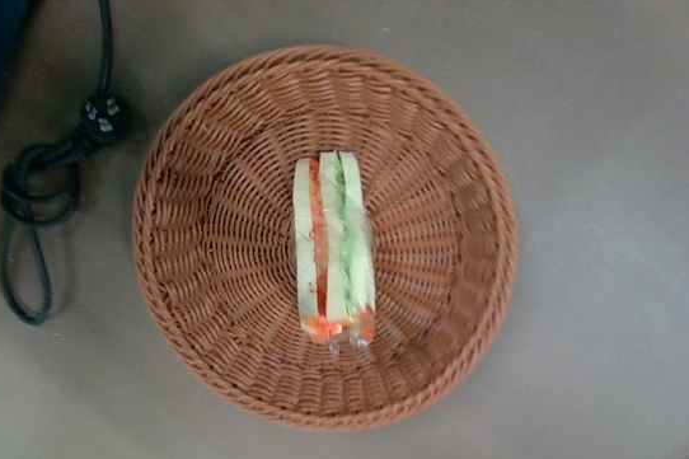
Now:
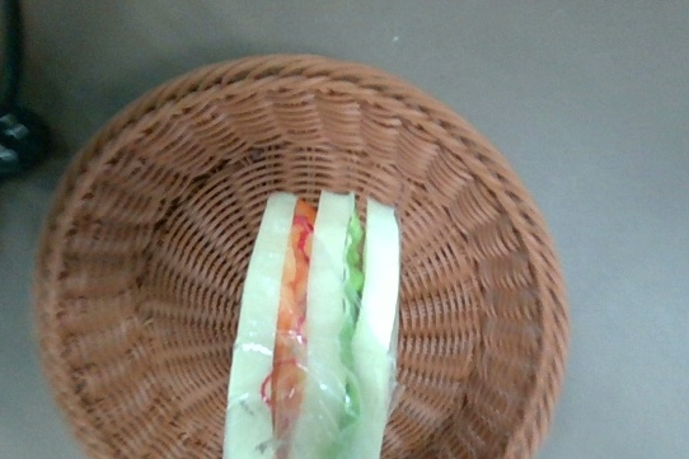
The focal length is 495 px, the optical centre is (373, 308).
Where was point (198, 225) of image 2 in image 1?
[246, 175]
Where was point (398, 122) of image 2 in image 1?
[389, 89]
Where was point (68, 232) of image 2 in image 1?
[157, 180]
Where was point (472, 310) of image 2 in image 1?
[451, 231]
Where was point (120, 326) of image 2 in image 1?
[189, 254]
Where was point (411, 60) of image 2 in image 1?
[398, 44]
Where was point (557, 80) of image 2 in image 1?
[506, 54]
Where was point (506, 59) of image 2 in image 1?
[468, 40]
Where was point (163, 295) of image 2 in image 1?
[220, 230]
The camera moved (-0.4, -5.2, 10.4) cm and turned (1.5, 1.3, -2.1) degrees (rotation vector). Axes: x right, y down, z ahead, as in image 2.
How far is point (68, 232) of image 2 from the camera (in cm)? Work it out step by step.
Match in image 1: (157, 180)
Lens distortion: small
Corrected for the turn = (157, 180) rotated by (-1.5, -1.3, 2.1) degrees = (150, 184)
Parallax in x = 150 - 68 = 82 px
Pixels from centre = 150 - 373 = -223 px
Depth = (focal length * move right - pixels from centre * move ahead) / parallax = (495 * (-0.4) - (-223) * 10.4) / 82 = (-198 - (-2319.2)) / 82 = 2121.2 / 82 = 25.9 cm
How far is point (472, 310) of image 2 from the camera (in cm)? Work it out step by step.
Match in image 1: (451, 231)
Lens distortion: small
Corrected for the turn = (451, 231) rotated by (-1.5, -1.3, 2.1) degrees = (442, 247)
Parallax in y = 247 - 310 = -63 px
Pixels from centre = 247 - 308 = -61 px
Depth = (focal length * move down - pixels from centre * move ahead) / parallax = (495 * (-5.2) - (-61) * 10.4) / (-63) = (-2574 - (-634.4)) / (-63) = -1939.6 / (-63) = 30.8 cm
